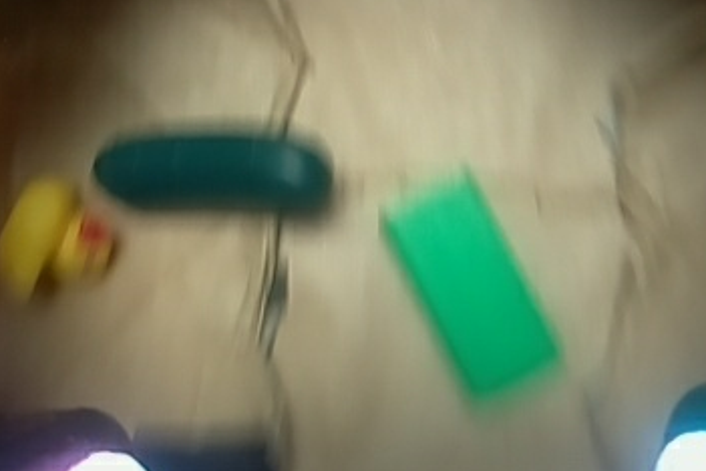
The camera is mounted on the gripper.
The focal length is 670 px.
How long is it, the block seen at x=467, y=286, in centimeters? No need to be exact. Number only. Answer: 6
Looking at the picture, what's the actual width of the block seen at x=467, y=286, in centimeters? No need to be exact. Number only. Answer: 3
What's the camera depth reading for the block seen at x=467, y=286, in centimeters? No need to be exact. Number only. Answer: 20
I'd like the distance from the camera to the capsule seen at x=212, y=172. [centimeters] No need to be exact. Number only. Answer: 19
